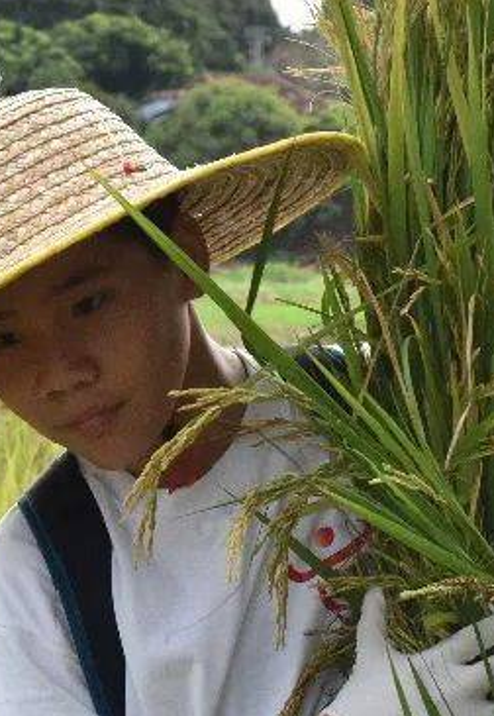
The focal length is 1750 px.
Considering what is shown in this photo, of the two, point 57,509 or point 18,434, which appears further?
point 18,434

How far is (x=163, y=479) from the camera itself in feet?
4.62

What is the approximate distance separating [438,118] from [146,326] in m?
0.27

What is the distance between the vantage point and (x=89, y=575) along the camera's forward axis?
1.40 metres

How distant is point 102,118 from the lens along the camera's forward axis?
147 centimetres

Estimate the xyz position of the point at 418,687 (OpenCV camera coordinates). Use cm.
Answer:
(12, 23, 123)

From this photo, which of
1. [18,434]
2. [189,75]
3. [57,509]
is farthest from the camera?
[189,75]

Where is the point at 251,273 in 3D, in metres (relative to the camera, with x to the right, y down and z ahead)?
(0.00, -0.06, 1.29)

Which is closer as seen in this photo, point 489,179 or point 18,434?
point 489,179

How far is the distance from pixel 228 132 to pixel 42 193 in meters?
20.3

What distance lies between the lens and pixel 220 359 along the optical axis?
4.79ft

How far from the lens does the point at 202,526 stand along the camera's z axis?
1405 millimetres

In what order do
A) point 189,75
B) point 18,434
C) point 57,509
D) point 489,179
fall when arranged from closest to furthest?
point 489,179, point 57,509, point 18,434, point 189,75

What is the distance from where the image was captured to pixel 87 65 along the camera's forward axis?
21.1 m

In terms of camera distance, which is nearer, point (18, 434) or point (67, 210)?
point (67, 210)

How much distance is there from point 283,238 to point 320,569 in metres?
0.38

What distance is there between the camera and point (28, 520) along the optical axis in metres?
1.42

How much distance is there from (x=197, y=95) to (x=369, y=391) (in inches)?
791

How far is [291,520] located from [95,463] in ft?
0.65

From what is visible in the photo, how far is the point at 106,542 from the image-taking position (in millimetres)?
1413

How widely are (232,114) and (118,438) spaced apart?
19604 millimetres

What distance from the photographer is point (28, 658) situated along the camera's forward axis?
1.37m

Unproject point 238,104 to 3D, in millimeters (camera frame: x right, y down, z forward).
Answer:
(-97, -2926, 20575)
